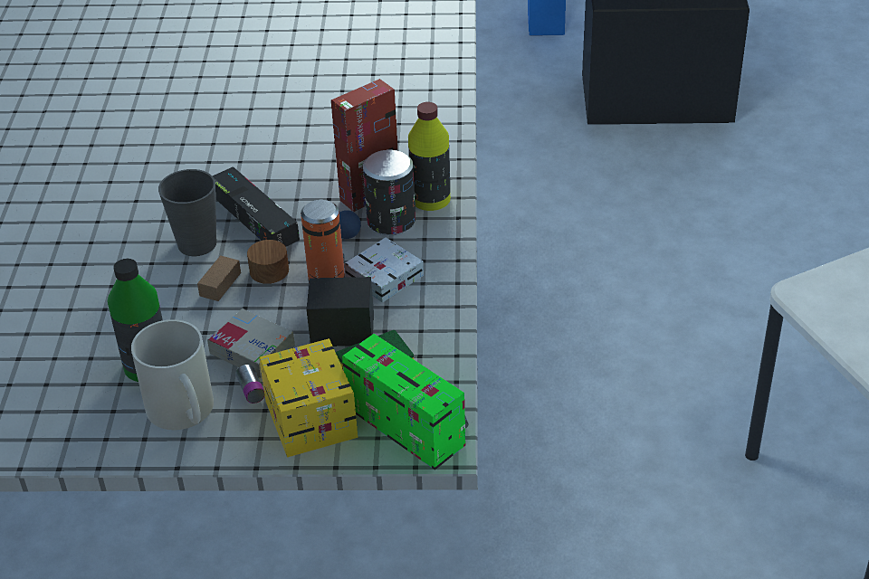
(1) From the camera, how far is the box @ 219,278? [metres]
Solution: 2.05
(2) Please tell me the depth of the surface at 484,443 as seen from the camera. [metres]
Solution: 3.06
(3) What's the camera depth reading for the ball @ 349,224? [metres]
Solution: 2.12
(4) Out of the bottle @ 430,159 and the surface at 628,203, which one is the farther away?
Solution: surface at 628,203
